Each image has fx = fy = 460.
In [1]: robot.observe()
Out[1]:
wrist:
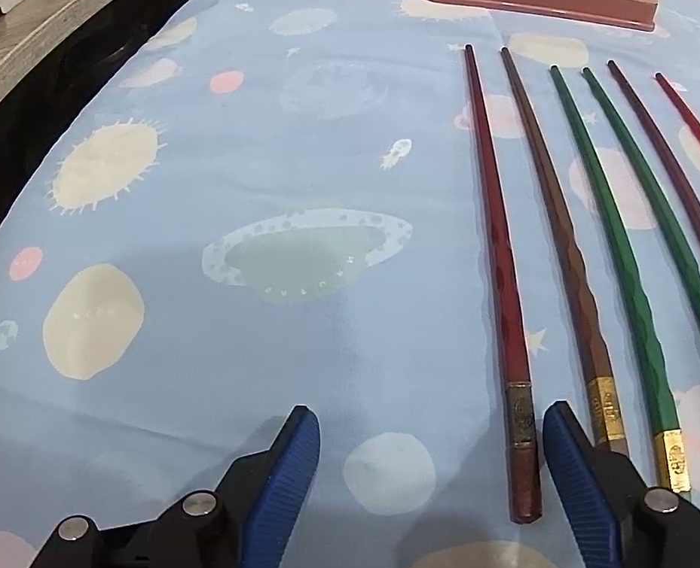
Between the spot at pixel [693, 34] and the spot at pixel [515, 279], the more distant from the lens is the spot at pixel [693, 34].
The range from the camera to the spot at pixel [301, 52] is 244 millimetres.
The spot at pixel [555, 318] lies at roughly 138 millimetres from the camera.
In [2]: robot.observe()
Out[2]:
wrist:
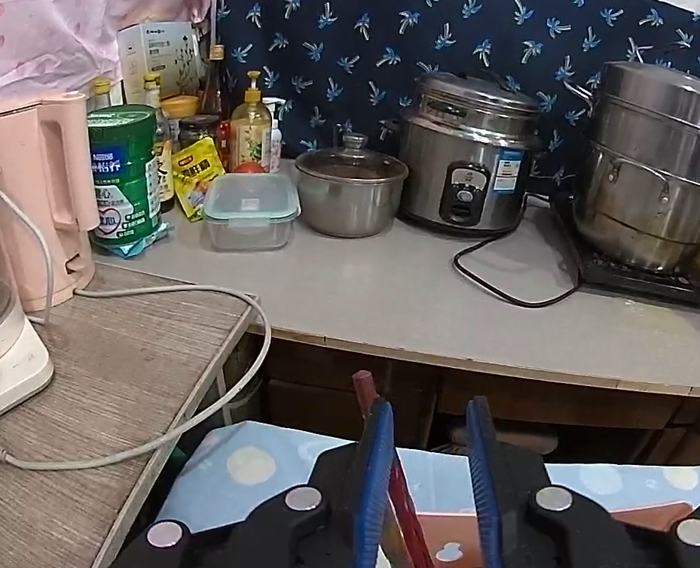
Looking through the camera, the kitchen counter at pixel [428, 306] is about 600 millimetres away.
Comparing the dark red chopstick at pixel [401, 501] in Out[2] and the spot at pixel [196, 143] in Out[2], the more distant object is the spot at pixel [196, 143] in Out[2].
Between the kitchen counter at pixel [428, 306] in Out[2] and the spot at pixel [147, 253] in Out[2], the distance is 429 millimetres.
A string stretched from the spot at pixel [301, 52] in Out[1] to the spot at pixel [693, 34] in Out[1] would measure 326 millimetres.
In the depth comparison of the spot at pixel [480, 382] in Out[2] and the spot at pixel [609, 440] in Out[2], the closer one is the spot at pixel [480, 382] in Out[2].
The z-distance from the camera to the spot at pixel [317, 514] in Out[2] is 75 millimetres.
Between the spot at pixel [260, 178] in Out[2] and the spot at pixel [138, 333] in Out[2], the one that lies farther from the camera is the spot at pixel [260, 178] in Out[2].
